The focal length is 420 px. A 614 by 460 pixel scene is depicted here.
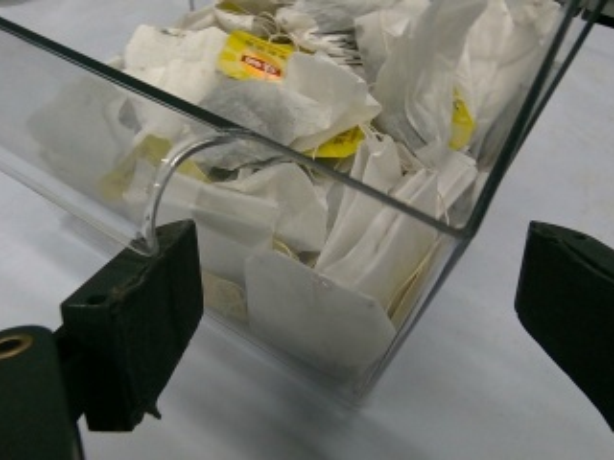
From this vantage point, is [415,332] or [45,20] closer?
[415,332]

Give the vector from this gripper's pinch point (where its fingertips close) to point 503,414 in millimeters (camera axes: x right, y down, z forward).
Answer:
(52, 56, 24)

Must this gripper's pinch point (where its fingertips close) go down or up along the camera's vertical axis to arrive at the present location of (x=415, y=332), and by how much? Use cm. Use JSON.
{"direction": "down", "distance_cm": 3.2}

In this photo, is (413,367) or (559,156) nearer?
(413,367)

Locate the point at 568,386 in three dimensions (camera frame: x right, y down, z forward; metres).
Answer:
(0.093, 0.056, 0.143)

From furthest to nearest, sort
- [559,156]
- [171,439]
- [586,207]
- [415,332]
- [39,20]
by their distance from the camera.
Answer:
[39,20] → [559,156] → [586,207] → [415,332] → [171,439]

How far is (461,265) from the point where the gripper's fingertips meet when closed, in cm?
8.0

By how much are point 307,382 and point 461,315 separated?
0.065 m

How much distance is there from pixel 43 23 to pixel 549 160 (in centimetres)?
32.2

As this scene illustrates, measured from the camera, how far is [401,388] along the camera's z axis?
14.0 centimetres

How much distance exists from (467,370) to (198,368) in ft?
0.305

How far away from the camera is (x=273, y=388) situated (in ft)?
0.455

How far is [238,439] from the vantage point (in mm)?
129

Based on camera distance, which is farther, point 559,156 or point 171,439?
point 559,156

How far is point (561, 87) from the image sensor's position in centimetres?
27.1

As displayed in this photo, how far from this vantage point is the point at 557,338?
0.080m

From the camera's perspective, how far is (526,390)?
142 mm

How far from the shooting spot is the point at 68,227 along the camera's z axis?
175 mm

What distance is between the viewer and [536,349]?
15.1 cm

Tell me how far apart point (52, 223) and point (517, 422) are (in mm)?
191

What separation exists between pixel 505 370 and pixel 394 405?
0.044 meters

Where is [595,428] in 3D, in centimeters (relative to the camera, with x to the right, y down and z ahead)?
(9.7, 6.7, 13.4)

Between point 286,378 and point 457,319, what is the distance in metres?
0.068

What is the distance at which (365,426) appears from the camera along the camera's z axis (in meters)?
0.132

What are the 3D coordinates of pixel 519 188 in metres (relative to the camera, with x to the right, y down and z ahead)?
(0.107, -0.021, 0.205)

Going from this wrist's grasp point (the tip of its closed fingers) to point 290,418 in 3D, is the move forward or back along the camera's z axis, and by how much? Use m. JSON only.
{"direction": "forward", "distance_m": 0.021}

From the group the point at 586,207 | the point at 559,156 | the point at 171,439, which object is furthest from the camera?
the point at 559,156
